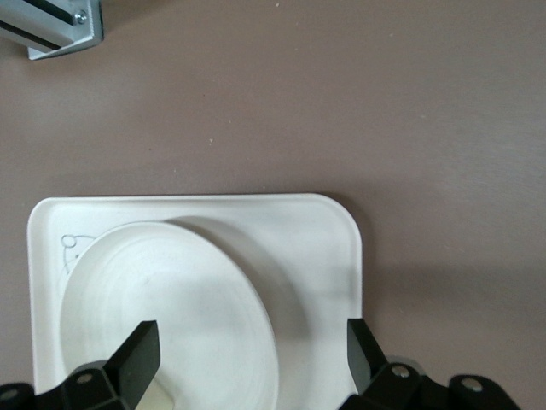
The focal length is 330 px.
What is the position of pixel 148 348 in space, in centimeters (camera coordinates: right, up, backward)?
(-5.3, -5.9, -13.6)

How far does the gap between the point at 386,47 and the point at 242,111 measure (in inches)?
4.11

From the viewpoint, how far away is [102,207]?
28.7 cm

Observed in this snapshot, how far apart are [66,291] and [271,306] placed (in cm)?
18.2

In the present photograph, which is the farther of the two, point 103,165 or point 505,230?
point 103,165

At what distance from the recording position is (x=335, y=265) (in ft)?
0.72

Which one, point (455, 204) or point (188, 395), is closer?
point (455, 204)

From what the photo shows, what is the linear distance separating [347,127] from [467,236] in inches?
3.92

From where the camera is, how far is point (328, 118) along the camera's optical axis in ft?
0.72

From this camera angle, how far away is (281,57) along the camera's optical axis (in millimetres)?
230

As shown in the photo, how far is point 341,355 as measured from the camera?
0.730 ft

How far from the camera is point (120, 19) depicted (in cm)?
27.4

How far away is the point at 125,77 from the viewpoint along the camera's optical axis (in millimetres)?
275

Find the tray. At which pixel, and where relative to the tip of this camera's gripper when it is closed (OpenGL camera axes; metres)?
[333, 255], offset (0.050, 0.027, -0.057)

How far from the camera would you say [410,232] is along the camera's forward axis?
20.7 centimetres

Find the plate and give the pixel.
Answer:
(171, 315)

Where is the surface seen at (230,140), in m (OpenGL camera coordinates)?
(-0.033, 0.049, -0.245)

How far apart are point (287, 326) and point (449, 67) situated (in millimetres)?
198

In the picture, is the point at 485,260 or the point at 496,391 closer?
the point at 496,391
